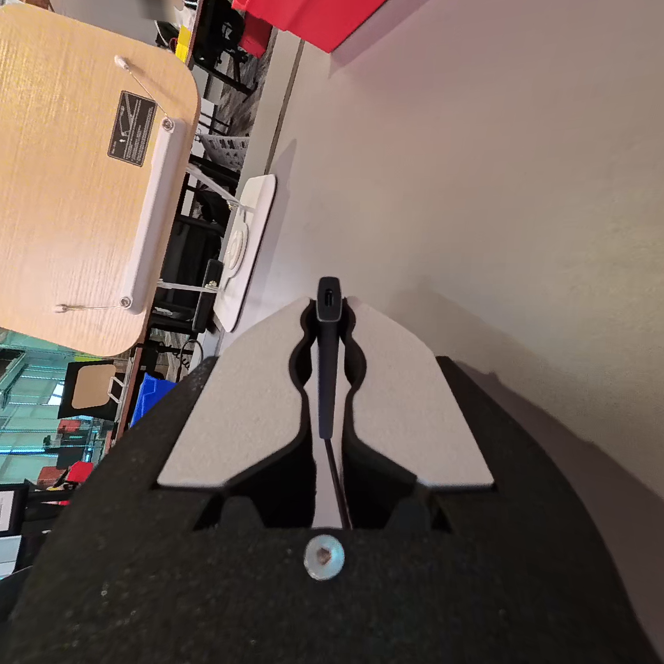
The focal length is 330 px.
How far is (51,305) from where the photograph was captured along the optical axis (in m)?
0.378

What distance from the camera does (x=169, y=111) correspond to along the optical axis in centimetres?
35.0

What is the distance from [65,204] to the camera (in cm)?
36.2

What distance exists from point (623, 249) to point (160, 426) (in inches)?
5.88

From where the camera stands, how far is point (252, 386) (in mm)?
85

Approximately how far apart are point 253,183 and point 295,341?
48.1 cm

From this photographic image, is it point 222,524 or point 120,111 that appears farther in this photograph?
point 120,111

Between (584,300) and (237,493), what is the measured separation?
5.05 inches

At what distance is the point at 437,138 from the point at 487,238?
81 millimetres

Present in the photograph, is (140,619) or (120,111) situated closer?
(140,619)

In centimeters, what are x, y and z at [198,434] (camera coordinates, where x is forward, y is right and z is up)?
(7.2, -2.9, -2.2)

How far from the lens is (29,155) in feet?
1.161

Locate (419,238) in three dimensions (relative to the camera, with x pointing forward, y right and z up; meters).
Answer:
(0.192, 0.050, 0.055)

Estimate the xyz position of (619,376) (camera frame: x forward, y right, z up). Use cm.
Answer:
(10.7, 9.1, -1.4)

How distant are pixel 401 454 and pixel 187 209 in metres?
3.588

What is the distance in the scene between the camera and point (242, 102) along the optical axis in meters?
4.169

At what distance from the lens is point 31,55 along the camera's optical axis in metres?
0.339

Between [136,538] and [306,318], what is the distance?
7.3 cm

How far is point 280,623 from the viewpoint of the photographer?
0.043 meters

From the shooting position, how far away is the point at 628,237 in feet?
0.364
